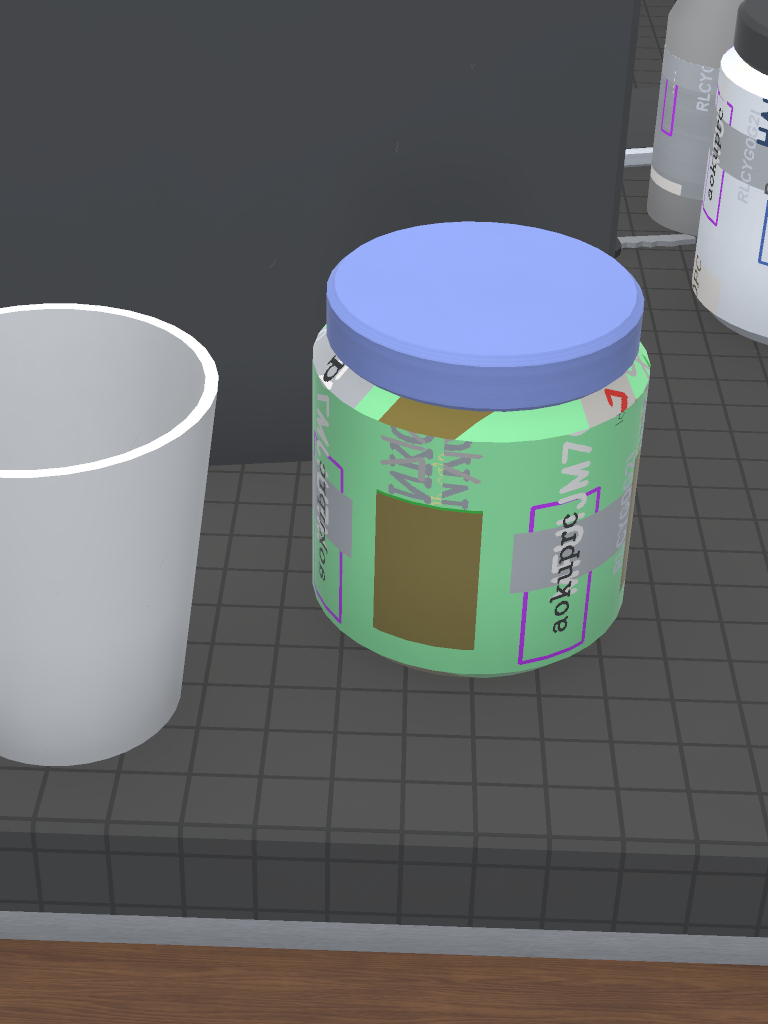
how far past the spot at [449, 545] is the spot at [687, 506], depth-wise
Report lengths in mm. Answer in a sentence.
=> The camera's distance to the spot at [687, 506] is greater than its distance to the spot at [449, 545] by 100 millimetres.
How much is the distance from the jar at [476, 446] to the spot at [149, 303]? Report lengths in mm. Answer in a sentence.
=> A straight line from the jar at [476, 446] to the spot at [149, 303] would be 139 millimetres long.
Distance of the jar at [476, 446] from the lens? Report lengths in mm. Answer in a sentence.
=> From the look of it, the jar at [476, 446] is 409 millimetres from the camera.
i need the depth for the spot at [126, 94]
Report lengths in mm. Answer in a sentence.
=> The estimated depth of the spot at [126, 94] from the camera is 470 millimetres.
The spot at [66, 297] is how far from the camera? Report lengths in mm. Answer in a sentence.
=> The estimated depth of the spot at [66, 297] from the camera is 501 millimetres.
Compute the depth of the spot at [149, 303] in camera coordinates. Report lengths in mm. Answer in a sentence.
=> Looking through the camera, the spot at [149, 303] is about 505 millimetres away.
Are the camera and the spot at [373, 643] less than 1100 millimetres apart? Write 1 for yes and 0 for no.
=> 1
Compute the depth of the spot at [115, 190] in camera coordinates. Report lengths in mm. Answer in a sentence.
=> The spot at [115, 190] appears at a camera distance of 485 millimetres.
